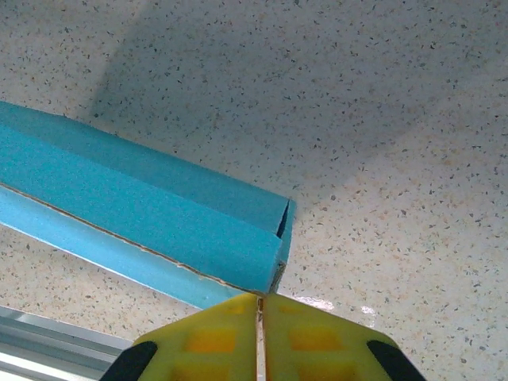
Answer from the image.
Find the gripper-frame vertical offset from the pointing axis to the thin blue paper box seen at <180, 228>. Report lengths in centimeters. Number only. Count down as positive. -1.2
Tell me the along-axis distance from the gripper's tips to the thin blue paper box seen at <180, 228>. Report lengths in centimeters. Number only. 2.6
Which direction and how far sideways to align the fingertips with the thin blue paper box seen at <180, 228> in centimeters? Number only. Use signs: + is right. -2.8
